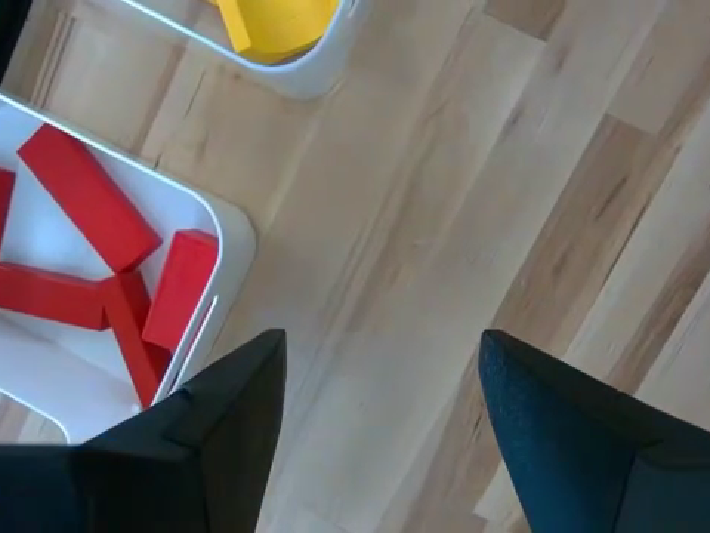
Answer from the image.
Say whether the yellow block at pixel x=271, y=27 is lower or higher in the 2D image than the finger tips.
higher
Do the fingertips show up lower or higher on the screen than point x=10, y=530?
higher
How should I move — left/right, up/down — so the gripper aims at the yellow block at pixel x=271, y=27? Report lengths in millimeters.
left by 50 millimetres, up by 89 millimetres
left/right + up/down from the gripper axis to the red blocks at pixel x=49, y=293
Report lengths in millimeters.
left by 181 millimetres, down by 50 millimetres
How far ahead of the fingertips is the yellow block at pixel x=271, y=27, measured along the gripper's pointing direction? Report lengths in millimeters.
177 millimetres
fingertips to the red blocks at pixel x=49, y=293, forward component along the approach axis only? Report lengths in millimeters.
154 millimetres
